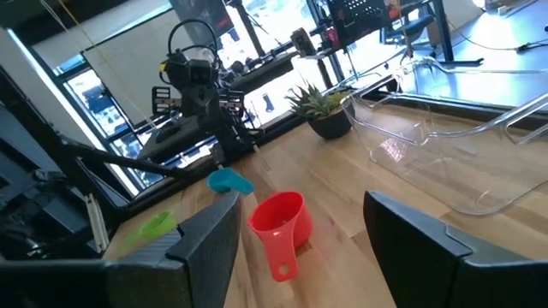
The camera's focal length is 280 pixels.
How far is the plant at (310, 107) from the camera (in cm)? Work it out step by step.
Real size ≈ 6.6 cm
Opposite edges: (306, 117), (318, 89)
Size in the image = √((318 - 306)² + (117 - 89)²) = 30 px
Depth = focal length · real size / size in the image = 280 · 6.6 / 30 = 61.6 cm
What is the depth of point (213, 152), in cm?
80.1
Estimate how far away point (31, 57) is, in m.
2.994
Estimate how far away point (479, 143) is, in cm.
37.8
